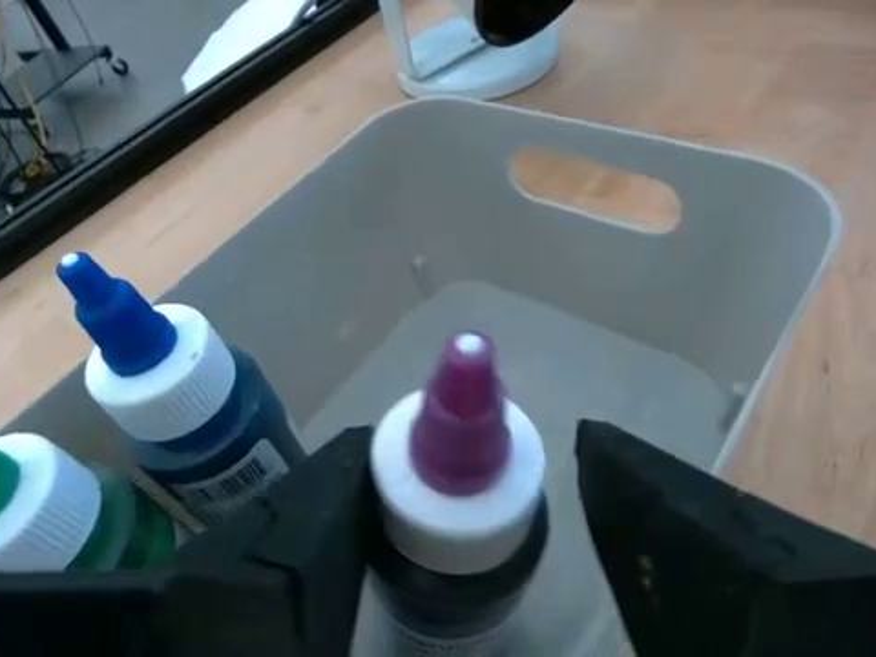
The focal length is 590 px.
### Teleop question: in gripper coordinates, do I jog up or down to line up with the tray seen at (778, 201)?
You'd move up.

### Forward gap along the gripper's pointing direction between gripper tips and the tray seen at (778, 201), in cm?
Something like 5.6 centimetres.

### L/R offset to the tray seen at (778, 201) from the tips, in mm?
Looks like 82 millimetres to the right.

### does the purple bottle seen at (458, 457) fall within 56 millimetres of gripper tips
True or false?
true

